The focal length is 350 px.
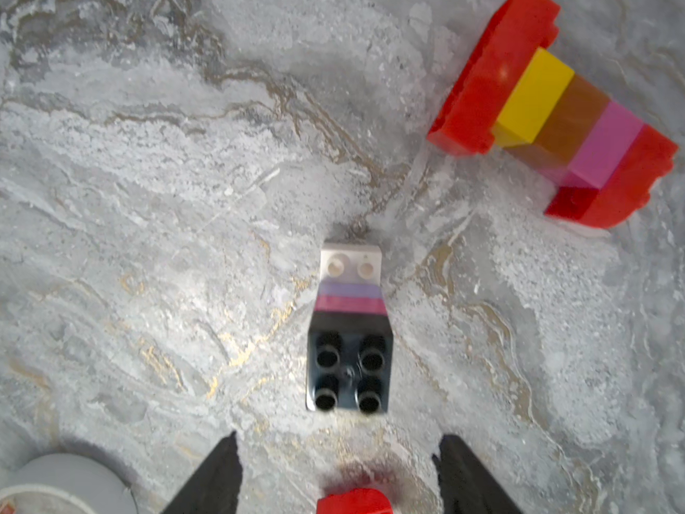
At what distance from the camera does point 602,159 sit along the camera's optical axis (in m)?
0.159

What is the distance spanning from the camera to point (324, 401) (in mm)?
130

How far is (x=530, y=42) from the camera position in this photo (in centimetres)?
15.0

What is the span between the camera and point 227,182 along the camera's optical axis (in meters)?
0.192

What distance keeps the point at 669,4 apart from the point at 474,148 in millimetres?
128

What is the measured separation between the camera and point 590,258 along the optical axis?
200 millimetres

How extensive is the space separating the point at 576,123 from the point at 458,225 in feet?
0.226

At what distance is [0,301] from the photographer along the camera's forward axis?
0.207 m

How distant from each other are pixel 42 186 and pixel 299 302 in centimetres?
15.3

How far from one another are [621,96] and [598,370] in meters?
0.147

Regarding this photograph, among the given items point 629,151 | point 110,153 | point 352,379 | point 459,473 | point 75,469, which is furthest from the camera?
point 75,469

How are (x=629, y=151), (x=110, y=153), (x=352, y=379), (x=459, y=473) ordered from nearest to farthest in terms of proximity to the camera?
(x=459, y=473)
(x=352, y=379)
(x=629, y=151)
(x=110, y=153)

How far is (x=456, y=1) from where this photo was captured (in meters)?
0.175

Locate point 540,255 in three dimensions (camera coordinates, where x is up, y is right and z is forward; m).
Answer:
(0.001, 0.113, 0.199)

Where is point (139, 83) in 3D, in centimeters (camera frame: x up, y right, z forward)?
(8.4, -10.5, 18.2)

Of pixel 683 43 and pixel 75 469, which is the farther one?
pixel 75 469

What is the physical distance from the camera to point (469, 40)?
17.8 centimetres

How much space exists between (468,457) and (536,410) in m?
0.171

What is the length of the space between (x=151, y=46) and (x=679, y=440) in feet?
1.244

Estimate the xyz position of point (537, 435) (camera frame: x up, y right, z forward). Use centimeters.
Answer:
(-10.6, 12.4, 22.2)

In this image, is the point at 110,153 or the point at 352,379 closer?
the point at 352,379

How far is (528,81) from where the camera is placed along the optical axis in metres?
0.153
